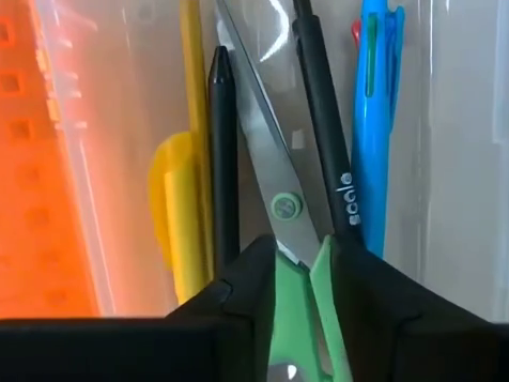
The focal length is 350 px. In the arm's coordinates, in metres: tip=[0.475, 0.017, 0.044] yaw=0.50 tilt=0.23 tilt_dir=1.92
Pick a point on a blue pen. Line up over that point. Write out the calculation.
Blue pen: pixel (379, 61)
Going straight down, the gripper lands at: (302, 240)
Offset right in the picture: about 0.026 m
Offset up in the picture: about 0.062 m
Picture right, in the arm's axes = (cos(yaw), sin(yaw)) = (cos(0.50), sin(0.50)) = (0.878, 0.479)
Picture up, in the arm's axes = (-sin(yaw), cos(yaw)) = (-0.479, 0.878)
Move = offset right * picture right + offset up * picture up = 0.026 * (0.878, 0.479) + 0.062 * (-0.479, 0.878) = (-0.007, 0.067) m
Target = tip + move = (0.475, 0.017) + (-0.007, 0.067) = (0.468, 0.084) m
Length of the move = sqrt((-0.007)^2 + 0.067^2) = 0.067 m
Already lined up (within 0.02 m)? 0.067 >= 0.02, so no
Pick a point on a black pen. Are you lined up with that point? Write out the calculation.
Black pen: pixel (341, 193)
Going straight down, the gripper lands at: (302, 240)
Offset right in the picture: about 0.012 m
Offset up in the picture: about 0.017 m
Picture right, in the arm's axes = (cos(yaw), sin(yaw)) = (cos(0.50), sin(0.50)) = (0.878, 0.479)
Picture up, in the arm's axes = (-sin(yaw), cos(yaw)) = (-0.479, 0.878)
Move = offset right * picture right + offset up * picture up = 0.012 * (0.878, 0.479) + 0.017 * (-0.479, 0.878) = (0.002, 0.021) m
Target = tip + move = (0.475, 0.017) + (0.002, 0.021) = (0.477, 0.038) m
Length of the move = sqrt(0.002^2 + 0.021^2) = 0.021 m
Lined up (within 0.02 m)? 0.021 >= 0.02, so no
